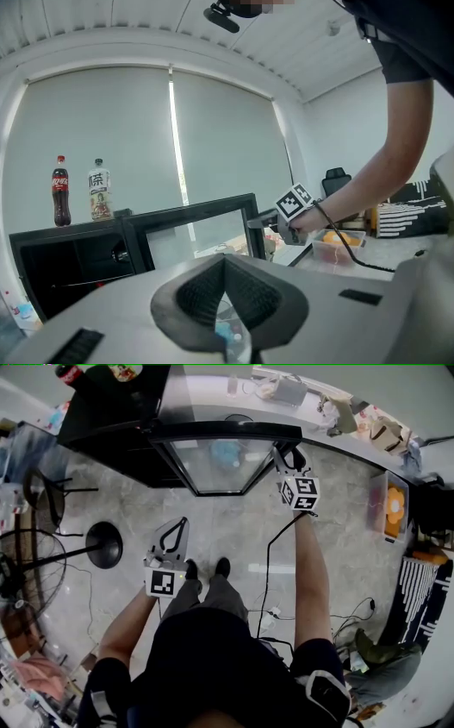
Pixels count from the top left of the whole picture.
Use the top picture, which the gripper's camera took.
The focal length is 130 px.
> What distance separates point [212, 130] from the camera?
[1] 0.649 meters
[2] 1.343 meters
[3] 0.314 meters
2
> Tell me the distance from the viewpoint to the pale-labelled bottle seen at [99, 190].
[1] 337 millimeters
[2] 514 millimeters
1
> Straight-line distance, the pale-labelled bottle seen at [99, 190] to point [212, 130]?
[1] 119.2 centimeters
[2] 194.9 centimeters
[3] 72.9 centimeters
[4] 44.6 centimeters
1
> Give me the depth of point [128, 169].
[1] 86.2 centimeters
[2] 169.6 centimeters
1
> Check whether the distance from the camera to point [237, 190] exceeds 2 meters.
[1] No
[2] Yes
1
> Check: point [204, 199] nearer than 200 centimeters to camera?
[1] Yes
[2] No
1
